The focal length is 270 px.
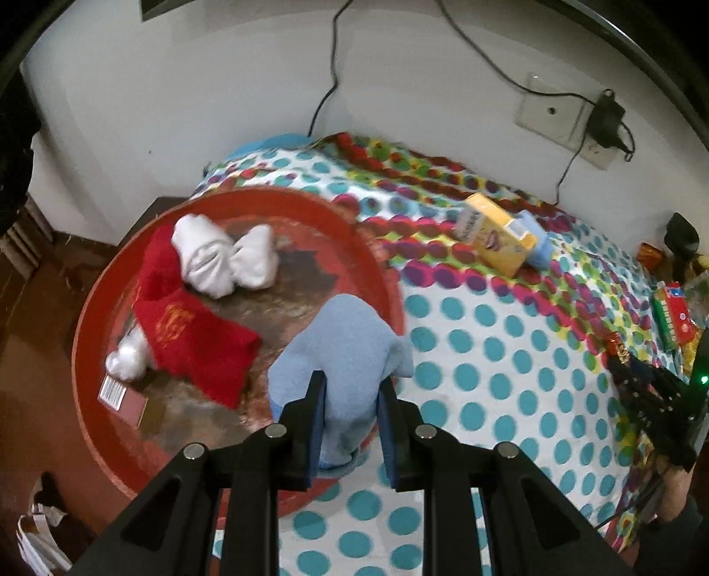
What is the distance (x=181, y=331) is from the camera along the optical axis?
16.5cm

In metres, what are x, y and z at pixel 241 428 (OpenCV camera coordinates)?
(-0.083, 0.094, 0.182)

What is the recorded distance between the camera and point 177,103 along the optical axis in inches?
13.02

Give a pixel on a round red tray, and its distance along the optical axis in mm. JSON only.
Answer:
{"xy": [377, 262], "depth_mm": 216}

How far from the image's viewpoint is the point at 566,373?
205 mm

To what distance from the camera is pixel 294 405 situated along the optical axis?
0.300ft

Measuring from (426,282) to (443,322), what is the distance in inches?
1.72

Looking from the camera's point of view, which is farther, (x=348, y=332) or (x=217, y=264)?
(x=217, y=264)

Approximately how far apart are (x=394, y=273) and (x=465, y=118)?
26.9 centimetres

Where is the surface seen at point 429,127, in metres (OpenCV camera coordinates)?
(0.112, -0.251, 0.311)

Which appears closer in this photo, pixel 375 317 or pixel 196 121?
pixel 375 317

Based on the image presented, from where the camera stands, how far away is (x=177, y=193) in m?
0.558

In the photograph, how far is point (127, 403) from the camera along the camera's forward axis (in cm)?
15.6

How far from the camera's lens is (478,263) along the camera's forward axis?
26.9 cm

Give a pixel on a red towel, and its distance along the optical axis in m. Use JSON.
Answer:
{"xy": [191, 341], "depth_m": 0.166}

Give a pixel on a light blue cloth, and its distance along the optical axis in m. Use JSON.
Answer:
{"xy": [344, 341], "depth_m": 0.119}

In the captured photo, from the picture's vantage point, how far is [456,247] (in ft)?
0.915

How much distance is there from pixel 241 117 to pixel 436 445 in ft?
1.664

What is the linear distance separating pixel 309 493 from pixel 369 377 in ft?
0.285

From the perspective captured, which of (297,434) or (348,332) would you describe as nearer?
(297,434)
